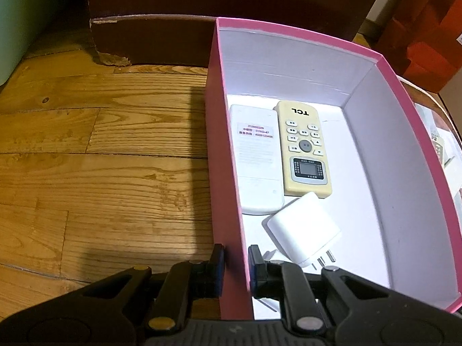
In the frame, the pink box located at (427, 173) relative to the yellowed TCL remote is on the right.
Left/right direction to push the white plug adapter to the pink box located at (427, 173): right.
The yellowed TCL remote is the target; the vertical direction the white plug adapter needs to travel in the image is up.
